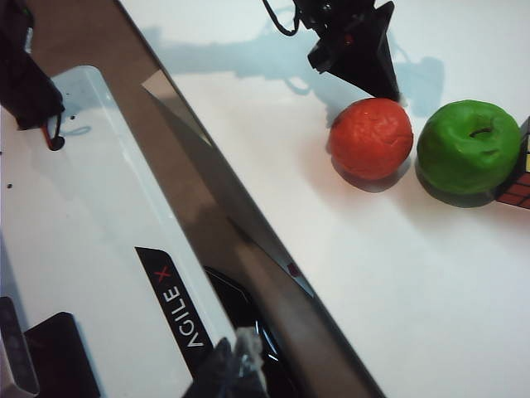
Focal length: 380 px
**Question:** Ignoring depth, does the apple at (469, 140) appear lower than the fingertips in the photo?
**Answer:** No

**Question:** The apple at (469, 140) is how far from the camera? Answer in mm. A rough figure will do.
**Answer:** 303 mm

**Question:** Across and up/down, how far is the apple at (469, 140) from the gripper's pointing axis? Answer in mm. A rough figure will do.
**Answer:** Right by 165 mm, down by 38 mm

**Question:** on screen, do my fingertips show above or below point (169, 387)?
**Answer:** Above

